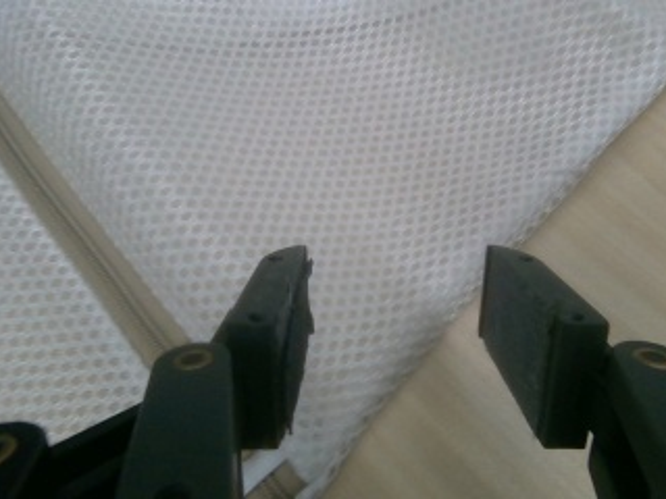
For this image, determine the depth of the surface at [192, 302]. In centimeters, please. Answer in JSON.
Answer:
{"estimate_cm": 12.9}
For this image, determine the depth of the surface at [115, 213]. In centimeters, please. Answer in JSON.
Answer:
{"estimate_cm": 15.3}
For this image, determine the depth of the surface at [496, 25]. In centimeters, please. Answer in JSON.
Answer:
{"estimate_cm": 16.7}
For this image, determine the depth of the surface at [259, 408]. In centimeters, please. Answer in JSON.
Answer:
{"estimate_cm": 7.3}
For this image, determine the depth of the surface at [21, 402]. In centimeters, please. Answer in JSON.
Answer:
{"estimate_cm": 12.2}
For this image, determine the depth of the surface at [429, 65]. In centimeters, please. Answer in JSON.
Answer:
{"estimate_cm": 17.0}
